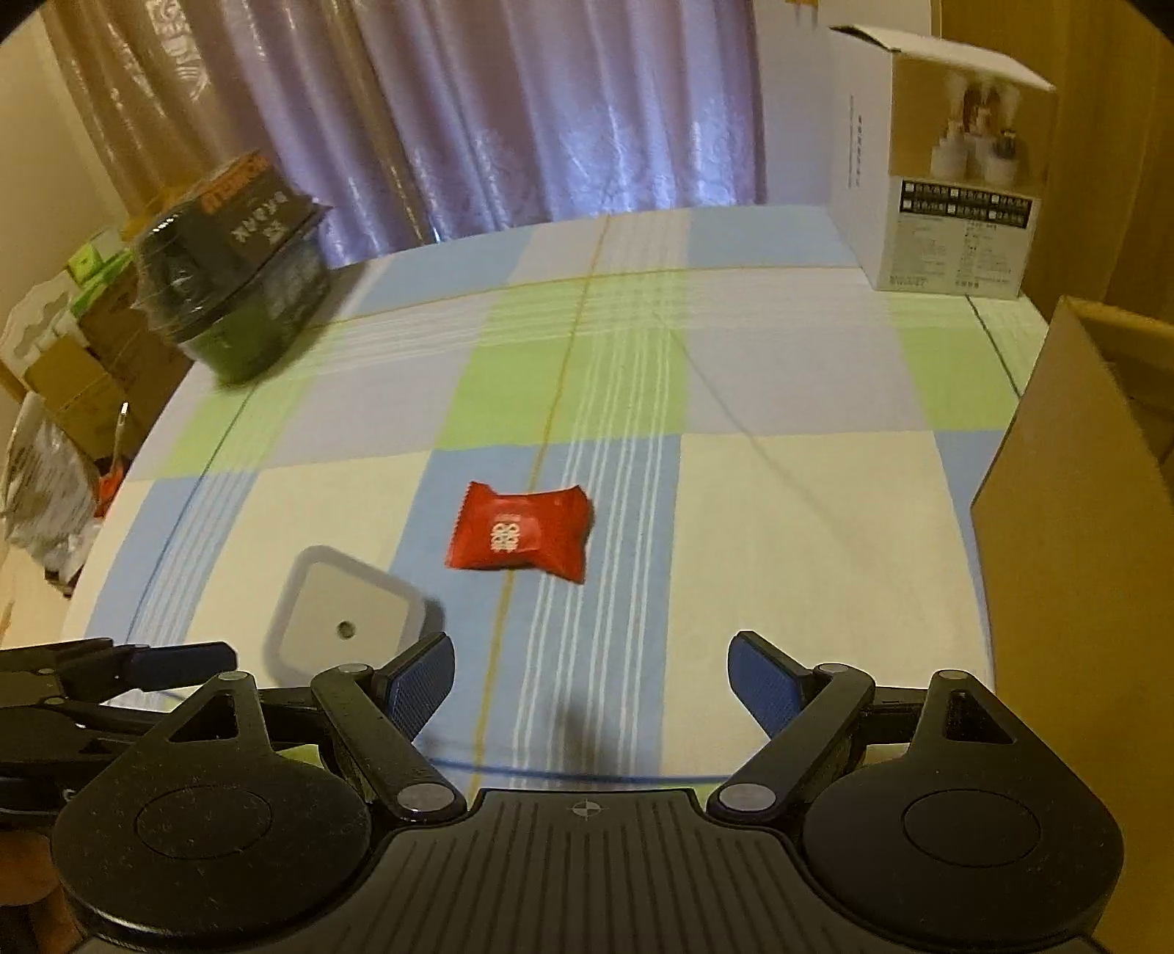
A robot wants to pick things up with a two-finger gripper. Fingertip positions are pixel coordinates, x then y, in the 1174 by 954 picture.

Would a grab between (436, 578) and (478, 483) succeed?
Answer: No

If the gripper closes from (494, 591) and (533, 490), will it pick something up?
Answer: Yes

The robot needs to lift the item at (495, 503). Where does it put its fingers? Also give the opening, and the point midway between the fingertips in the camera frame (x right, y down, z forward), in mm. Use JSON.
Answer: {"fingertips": [[499, 612], [533, 469]], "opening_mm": 82, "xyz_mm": [-32, 13, 269]}

